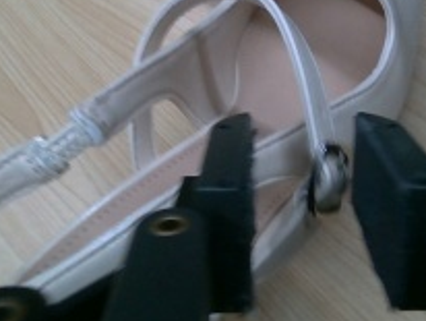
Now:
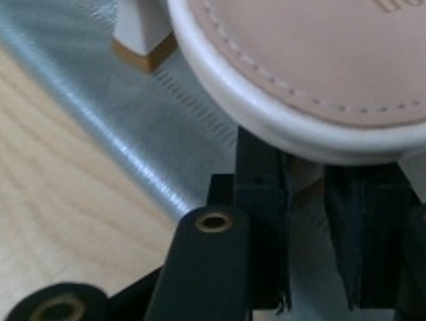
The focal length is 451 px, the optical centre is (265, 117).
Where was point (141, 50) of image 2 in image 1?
out of view
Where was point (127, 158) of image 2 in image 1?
out of view
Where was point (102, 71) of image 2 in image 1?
out of view
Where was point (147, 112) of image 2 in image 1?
out of view
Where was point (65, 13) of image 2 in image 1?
out of view
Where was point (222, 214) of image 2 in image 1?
on the gripper
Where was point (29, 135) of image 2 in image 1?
out of view
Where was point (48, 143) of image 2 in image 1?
out of view
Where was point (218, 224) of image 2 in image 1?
on the gripper
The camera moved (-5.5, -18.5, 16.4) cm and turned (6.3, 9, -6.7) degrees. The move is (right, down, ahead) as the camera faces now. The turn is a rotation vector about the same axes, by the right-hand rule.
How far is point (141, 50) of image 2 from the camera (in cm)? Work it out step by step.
In image 1: out of view, so can't triangulate
Estimated depth: about 13.7 cm
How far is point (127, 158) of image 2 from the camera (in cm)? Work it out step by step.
In image 1: out of view, so can't triangulate
Estimated depth: about 12.6 cm
